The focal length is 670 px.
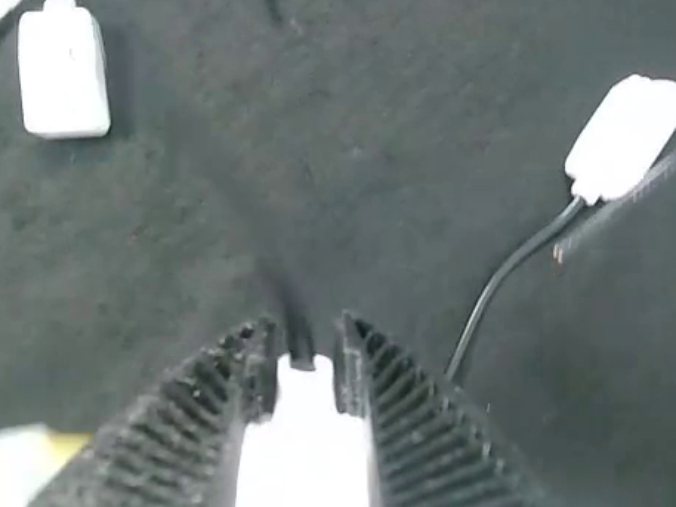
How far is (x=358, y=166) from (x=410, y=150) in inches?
0.98

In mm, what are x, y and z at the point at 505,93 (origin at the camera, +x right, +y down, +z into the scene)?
(77, -74, 309)

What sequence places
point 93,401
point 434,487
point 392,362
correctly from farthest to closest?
point 93,401, point 392,362, point 434,487

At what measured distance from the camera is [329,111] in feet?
0.993

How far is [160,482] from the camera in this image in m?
0.087

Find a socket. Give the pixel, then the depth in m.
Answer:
(62, 71), 0.276 m

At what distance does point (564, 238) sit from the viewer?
307mm

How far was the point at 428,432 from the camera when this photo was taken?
0.104 meters

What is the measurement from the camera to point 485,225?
305 mm

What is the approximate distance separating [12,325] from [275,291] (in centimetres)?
11.2

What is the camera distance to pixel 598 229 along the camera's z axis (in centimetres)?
30.9

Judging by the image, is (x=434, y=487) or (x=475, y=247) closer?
(x=434, y=487)

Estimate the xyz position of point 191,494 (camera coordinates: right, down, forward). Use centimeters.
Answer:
(-1.9, 3.1, 8.6)

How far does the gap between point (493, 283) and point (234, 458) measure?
8.67 inches

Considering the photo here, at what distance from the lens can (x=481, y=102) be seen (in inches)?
12.12

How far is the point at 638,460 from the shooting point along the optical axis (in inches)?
12.04

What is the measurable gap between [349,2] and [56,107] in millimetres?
136
